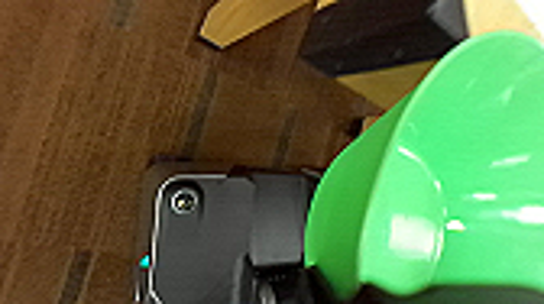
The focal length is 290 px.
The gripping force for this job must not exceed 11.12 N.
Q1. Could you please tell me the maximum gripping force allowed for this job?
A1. 11.12 N

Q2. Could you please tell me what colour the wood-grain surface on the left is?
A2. Dark brown

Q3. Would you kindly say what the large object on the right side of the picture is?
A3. It is a shiny green object shaped like a bowl.

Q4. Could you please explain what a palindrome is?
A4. A palindrome is a word or phrase that reads the same forwards and backwards, such as "level".

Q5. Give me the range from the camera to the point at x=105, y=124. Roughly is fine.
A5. 83 cm

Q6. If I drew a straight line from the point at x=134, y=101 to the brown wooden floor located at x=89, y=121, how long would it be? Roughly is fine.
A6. 13 cm

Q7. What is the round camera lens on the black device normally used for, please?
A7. It is normally used for taking photos and videos.

